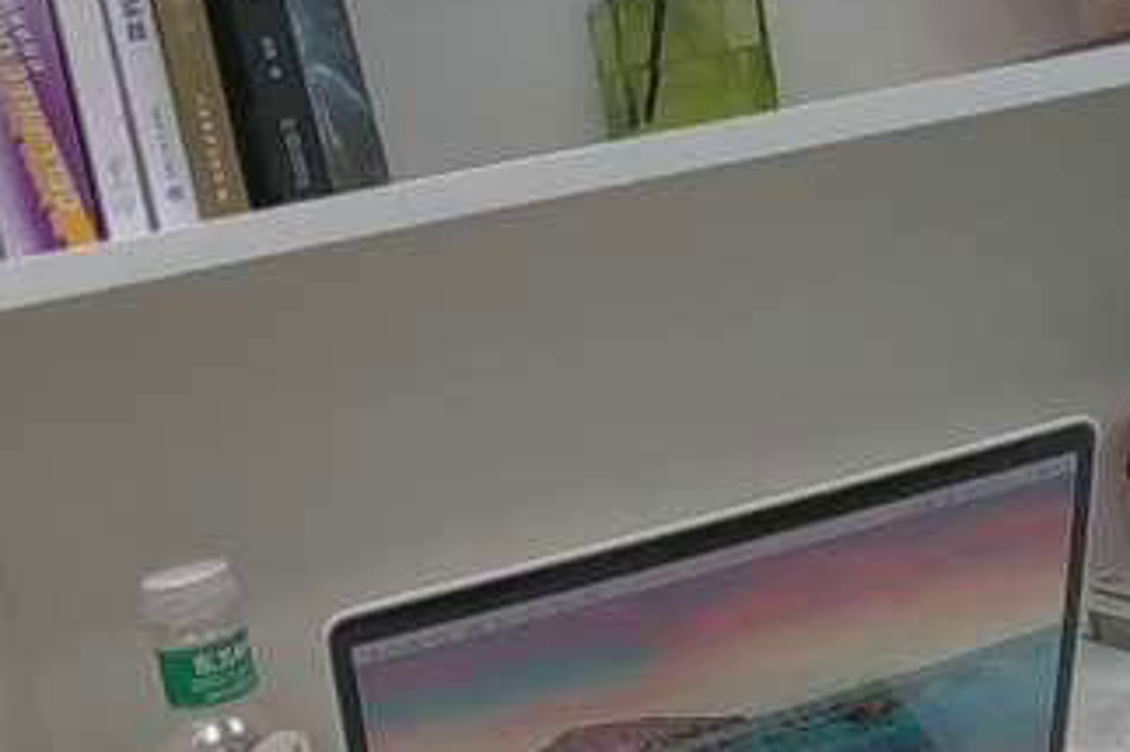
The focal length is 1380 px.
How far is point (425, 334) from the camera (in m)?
0.805
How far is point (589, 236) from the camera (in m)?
0.819
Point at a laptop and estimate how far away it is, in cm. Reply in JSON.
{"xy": [862, 638], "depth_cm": 51.2}
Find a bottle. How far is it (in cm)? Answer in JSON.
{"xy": [683, 50], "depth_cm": 77.7}
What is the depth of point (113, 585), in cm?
78.1
